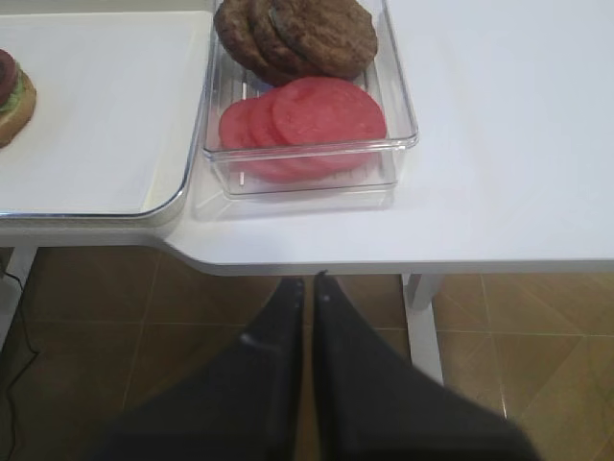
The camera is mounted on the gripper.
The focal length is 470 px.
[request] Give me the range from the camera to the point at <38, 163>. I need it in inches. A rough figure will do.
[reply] Looks like 14 in.
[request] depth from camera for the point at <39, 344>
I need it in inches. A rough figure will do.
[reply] Looks like 45 in.
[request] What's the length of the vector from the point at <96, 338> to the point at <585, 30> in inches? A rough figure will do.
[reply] Somewhere around 46 in.
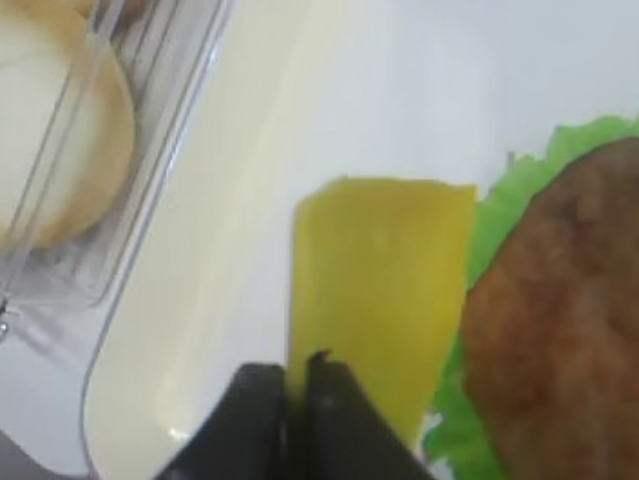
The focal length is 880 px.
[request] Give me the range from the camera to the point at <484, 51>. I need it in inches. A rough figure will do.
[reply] Looks like 10 in.
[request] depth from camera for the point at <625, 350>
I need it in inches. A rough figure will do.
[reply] Looks like 7 in.
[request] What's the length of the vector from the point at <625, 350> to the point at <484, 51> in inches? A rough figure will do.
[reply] Somewhere around 4 in.
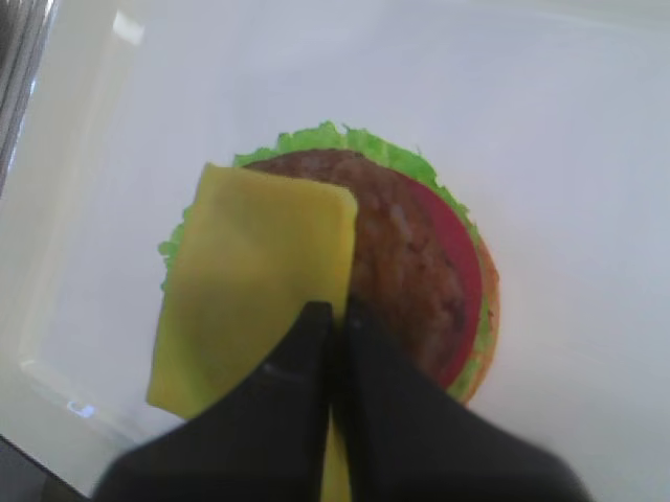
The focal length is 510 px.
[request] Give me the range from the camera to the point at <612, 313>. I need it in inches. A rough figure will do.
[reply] Looks like 6 in.
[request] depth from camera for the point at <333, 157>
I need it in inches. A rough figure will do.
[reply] Looks like 6 in.
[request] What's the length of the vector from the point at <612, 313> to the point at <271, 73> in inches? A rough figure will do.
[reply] Somewhere around 6 in.
